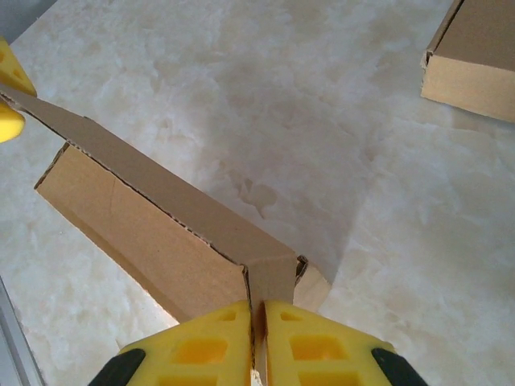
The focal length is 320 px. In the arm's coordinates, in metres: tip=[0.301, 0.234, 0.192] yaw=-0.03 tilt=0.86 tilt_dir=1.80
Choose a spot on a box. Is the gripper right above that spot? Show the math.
Box: pixel (179, 241)
Where the gripper would land: (323, 318)
Error right in the picture: about -0.040 m
Error up in the picture: about 0.030 m
Picture right, in the arm's axes = (cos(yaw), sin(yaw)) = (cos(-0.03), sin(-0.03)) = (1.000, -0.030)
Picture up, in the arm's axes = (-sin(yaw), cos(yaw)) = (0.030, 1.000)
Move = error right * picture right + error up * picture up = -0.040 * (1.000, -0.030) + 0.030 * (0.030, 1.000) = (-0.039, 0.031) m
New position = tip + move = (0.301, 0.234) + (-0.039, 0.031) = (0.262, 0.265) m
Length of the move = sqrt((-0.039)^2 + 0.031^2) = 0.050 m
Lined up (within 0.02 m)? 0.050 >= 0.02, so no
